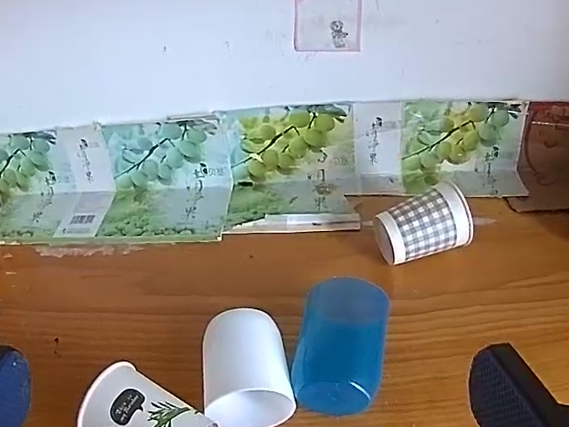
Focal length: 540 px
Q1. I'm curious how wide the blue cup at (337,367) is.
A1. Probably around 2.6 in.

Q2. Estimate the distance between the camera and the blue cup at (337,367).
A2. Maybe 14.5 in.

